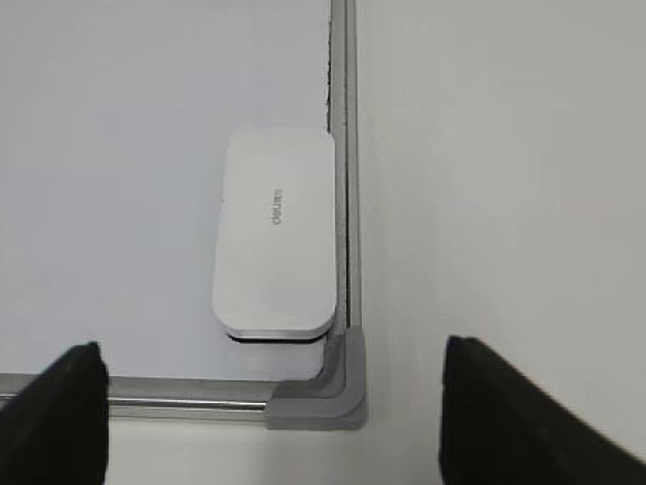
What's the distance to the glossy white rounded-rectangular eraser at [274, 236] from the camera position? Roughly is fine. 0.39 meters.
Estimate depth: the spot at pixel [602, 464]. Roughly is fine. 0.08 meters.
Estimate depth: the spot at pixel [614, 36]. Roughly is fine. 0.50 meters.
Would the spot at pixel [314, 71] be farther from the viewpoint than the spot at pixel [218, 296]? Yes.
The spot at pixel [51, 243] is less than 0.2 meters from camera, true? No.
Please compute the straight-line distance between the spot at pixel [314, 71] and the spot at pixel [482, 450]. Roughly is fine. 0.39 meters.
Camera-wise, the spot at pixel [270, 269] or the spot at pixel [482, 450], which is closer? The spot at pixel [482, 450].
